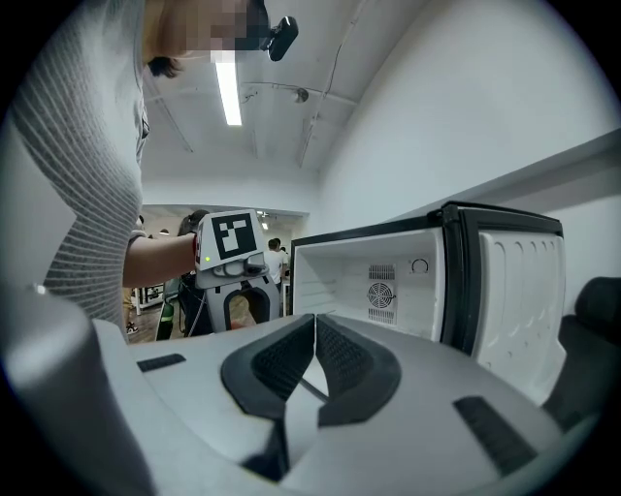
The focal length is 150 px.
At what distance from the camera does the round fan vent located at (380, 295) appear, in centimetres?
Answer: approx. 42.6 centimetres
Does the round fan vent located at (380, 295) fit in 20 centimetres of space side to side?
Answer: yes
